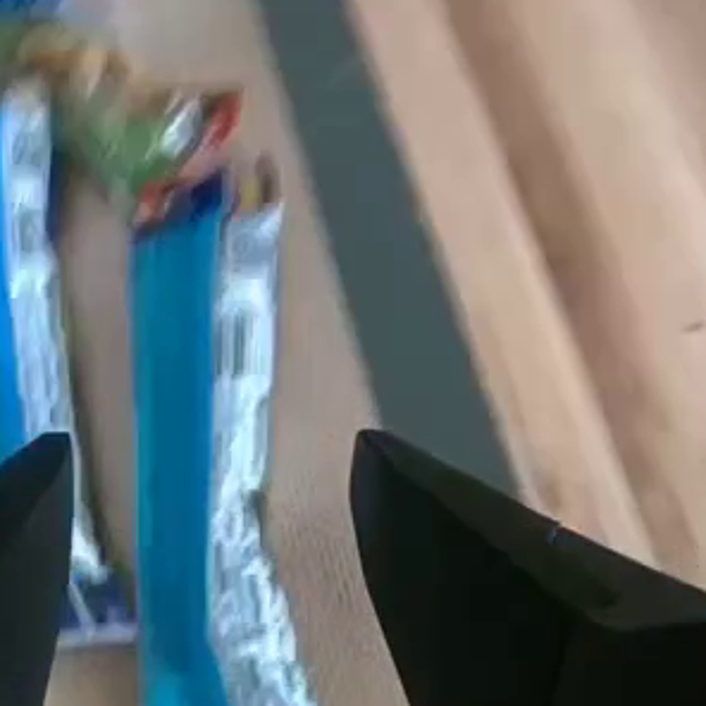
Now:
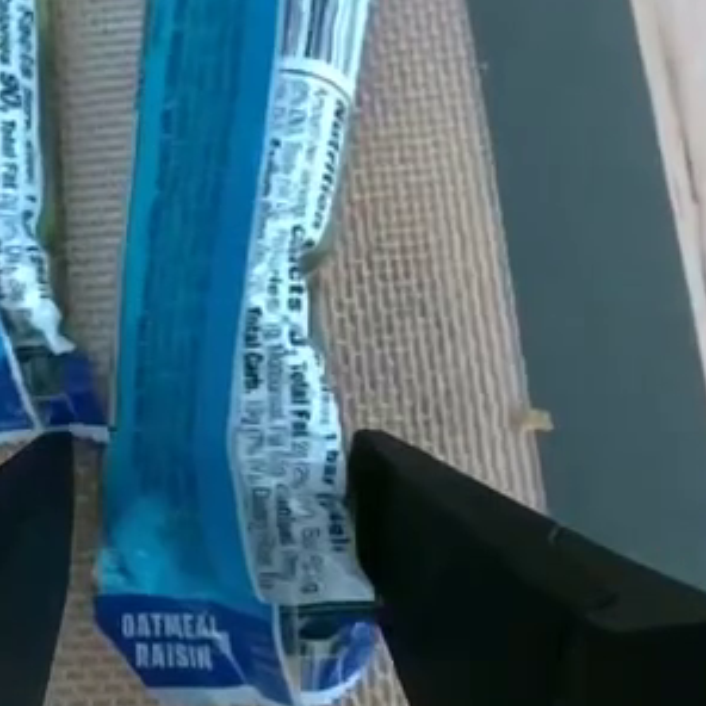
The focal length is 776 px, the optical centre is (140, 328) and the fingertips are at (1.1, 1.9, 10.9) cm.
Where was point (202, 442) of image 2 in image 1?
[194, 633]
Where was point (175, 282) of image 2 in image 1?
[168, 521]
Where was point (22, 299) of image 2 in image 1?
[75, 550]
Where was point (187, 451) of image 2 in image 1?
[186, 640]
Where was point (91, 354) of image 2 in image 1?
[123, 576]
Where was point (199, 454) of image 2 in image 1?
[194, 641]
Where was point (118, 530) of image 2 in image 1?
[151, 699]
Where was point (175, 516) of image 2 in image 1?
[186, 684]
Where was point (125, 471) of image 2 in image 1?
[150, 658]
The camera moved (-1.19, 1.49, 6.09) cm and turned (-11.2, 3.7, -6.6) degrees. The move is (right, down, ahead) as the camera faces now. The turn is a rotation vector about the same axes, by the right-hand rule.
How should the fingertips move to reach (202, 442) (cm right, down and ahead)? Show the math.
In image 1: (194, 633)
Lens distortion: small
Corrected for the turn = (194, 633) rotated by (11.2, -3.7, 6.6) degrees = (117, 470)
Parallax in x = 117 - 202 = -85 px
Pixels from centre = 117 - 140 = -23 px
Depth = (focal length * move right - pixels from centre * move ahead) / parallax = (776 * (-1.19) - (-23) * 6.09) / (-85) = (-923.44 - (-140.07)) / (-85) = -783.37 / (-85) = 9.2 cm
Right of the camera = (x - centre x) * depth / focal length = (202 - 140) * 9.2 / 776 = 0.7 cm
Down from the camera = (y - centre y) * depth / focal length = (442 - 328) * 9.2 / 776 = 1.4 cm
Offset = (right, down, depth) - fingertips = (0.7, 1.4, 9.2) - (1.1, 1.9, 10.9) = (-0.4, -0.5, -1.7) cm
Would the fingertips close on that exact spot? maybe
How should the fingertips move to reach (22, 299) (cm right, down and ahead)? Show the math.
In image 1: (75, 550)
Lens distortion: small
Corrected for the turn = (75, 550) rotated by (11.2, -3.7, 6.6) degrees = (11, 383)
Parallax in y = 383 - 299 = 84 px
Pixels from centre = 383 - 328 = 55 px
Depth = (focal length * move down - pixels from centre * move ahead) / parallax = (776 * 1.49 - 55 * 6.09) / 84 = (1156.24 - 334.95) / 84 = 821.29 / 84 = 9.8 cm
Right of the camera = (x - centre x) * depth / focal length = (22 - 140) * 9.8 / 776 = -1.5 cm
Down from the camera = (y - centre y) * depth / focal length = (299 - 328) * 9.8 / 776 = -0.4 cm
Offset = (right, down, depth) - fingertips = (-1.5, -0.4, 9.8) - (1.1, 1.9, 10.9) = (-2.6, -2.3, -1.1) cm
Would the fingertips close on that exact spot? no
